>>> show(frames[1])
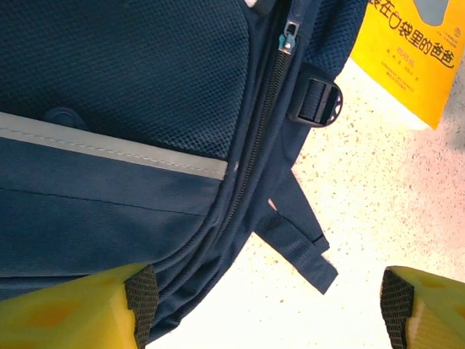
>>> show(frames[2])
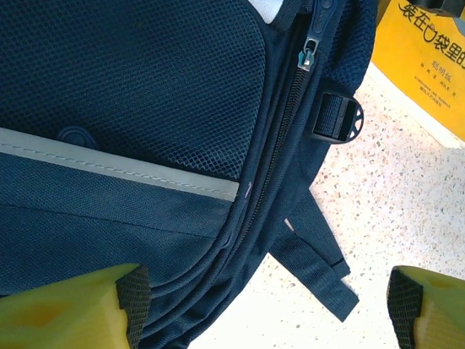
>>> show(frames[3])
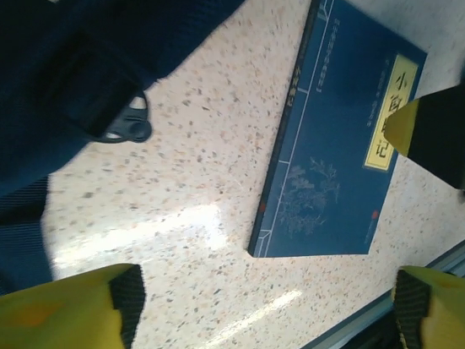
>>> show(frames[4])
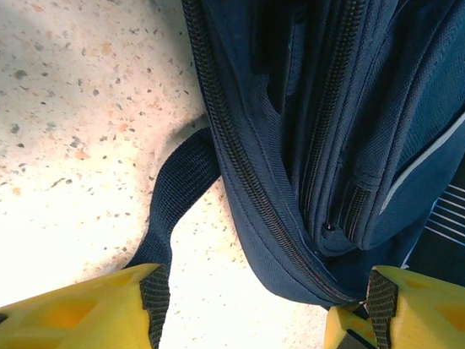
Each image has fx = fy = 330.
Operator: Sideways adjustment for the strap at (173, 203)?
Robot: left: 4.3 cm
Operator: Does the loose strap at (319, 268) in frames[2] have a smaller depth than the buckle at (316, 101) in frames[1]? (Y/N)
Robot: N
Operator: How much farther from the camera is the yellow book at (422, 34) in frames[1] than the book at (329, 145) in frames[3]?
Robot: 5.6 cm
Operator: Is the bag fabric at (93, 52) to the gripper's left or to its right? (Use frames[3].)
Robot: left
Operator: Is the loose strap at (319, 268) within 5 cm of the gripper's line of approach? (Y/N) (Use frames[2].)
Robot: N
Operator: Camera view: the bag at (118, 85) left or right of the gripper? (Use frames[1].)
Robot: left
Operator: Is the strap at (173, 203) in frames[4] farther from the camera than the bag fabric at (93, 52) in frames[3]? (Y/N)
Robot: Y
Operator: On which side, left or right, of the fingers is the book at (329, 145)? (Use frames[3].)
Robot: right
